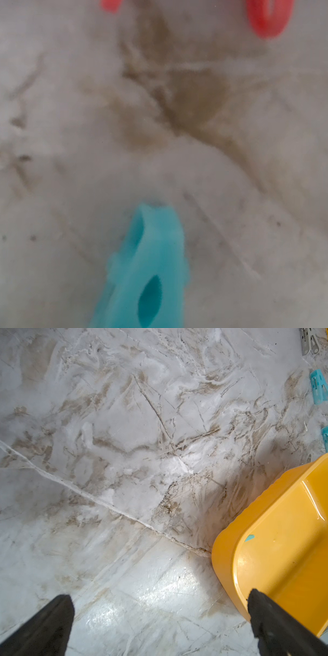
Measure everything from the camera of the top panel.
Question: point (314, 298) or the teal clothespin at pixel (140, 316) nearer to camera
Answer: the teal clothespin at pixel (140, 316)

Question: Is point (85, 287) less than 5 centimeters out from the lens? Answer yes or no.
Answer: no

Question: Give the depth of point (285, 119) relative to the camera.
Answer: 8 centimeters

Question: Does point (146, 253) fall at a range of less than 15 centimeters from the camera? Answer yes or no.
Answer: yes

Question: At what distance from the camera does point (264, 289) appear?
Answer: 9 centimeters

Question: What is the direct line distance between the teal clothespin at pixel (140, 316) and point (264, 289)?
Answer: 3 centimeters

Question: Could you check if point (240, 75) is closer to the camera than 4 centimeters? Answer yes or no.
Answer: no

